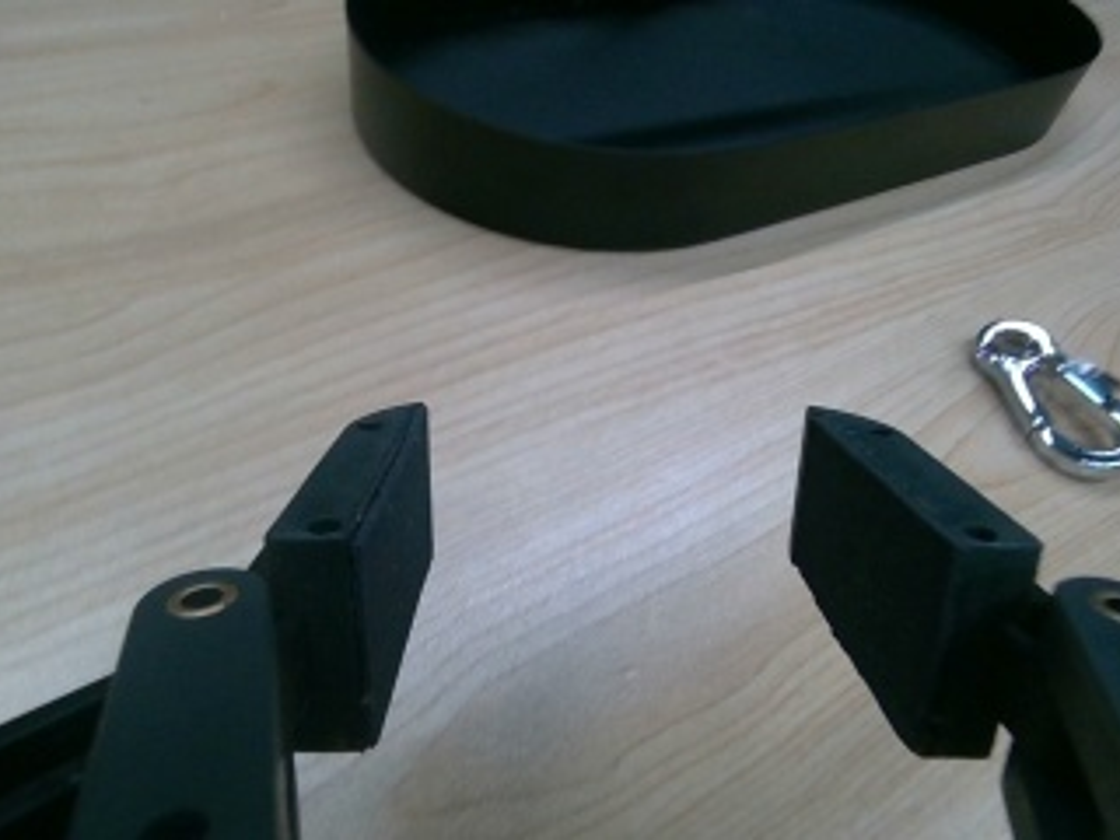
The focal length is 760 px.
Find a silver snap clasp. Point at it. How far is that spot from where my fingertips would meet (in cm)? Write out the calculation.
Where the fingertips would meet: at (607, 471), depth ≈ 11.4 cm
Silver snap clasp: at (1062, 400), depth ≈ 19.0 cm
Forward = object depth - fingertip depth = 19.0 - 11.4 = 7.6 cm
Right of the fingertips ≈ 12.1 cm
Down from the fingertips ≈ -1.3 cm
Distance = √(forward² + right² + down²) = √(7.6² + 12.1² + (-1.3)²) = 14.3 cm
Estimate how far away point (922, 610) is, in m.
0.074
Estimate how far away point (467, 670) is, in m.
0.132
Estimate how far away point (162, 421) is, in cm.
15.8
